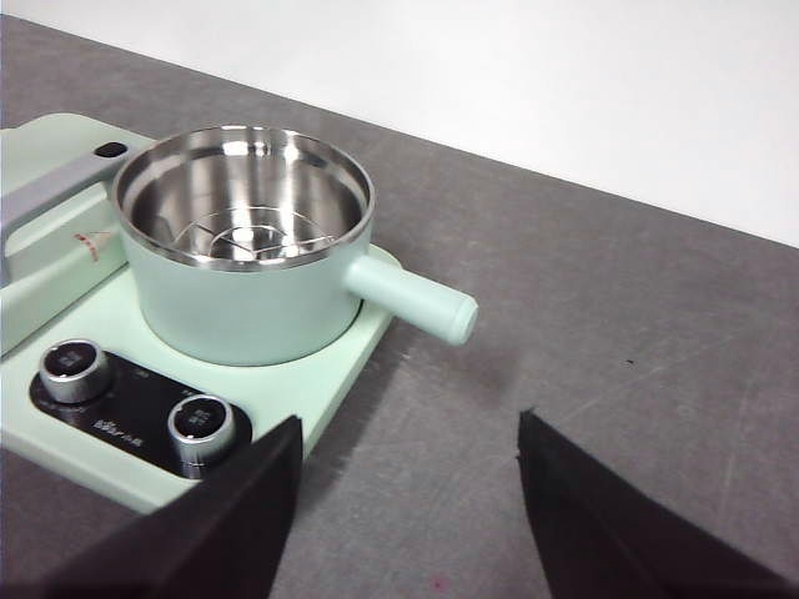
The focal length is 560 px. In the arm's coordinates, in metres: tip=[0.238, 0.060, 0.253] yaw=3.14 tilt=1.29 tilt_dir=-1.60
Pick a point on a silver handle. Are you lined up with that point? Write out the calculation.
Silver handle: pixel (45, 192)
Where the gripper would land if it went straight down: below the picture
Offset right in the picture ≈ -0.216 m
Offset up in the picture ≈ 0.233 m
Picture right, in the arm's axes = (cos(yaw), sin(yaw)) = (cos(3.14), sin(3.14)) = (-1.000, 0.002)
Picture up, in the arm's axes = (-sin(yaw), cos(yaw)) = (-0.002, -1.000)
Move = offset right × picture right + offset up × picture up = -0.216 × (-1.000, 0.002) + 0.233 × (-0.002, -1.000) = (0.216, -0.233) m
Goal = tip + move = (0.238, 0.060) + (0.216, -0.233) = (0.454, -0.173) m
Length of the move = √(0.216² + (-0.233)²) = 0.318 m
Lined up (within 0.02 m)? 0.318 ≥ 0.02, so no
